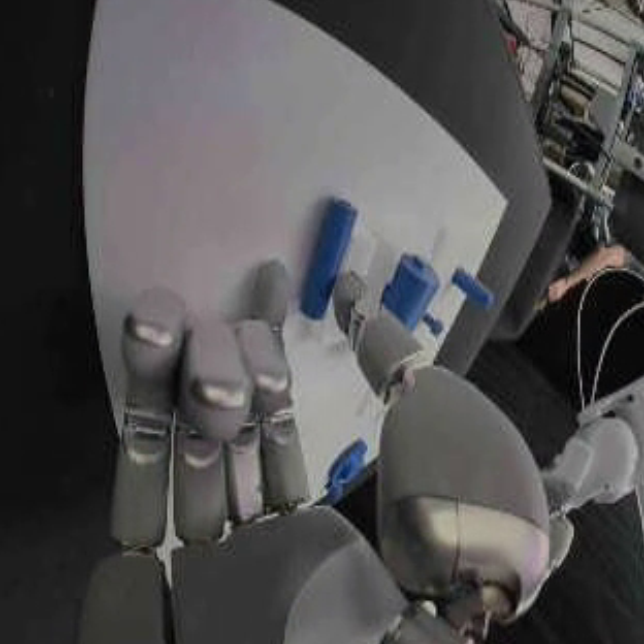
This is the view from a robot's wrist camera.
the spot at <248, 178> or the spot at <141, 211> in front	The spot at <141, 211>
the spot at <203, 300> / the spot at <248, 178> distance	0.04 m
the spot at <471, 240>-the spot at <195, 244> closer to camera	The spot at <195, 244>
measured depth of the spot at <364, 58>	0.10 m
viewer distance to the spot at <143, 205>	0.08 m
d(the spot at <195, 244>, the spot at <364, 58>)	0.10 m
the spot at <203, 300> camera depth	0.11 m
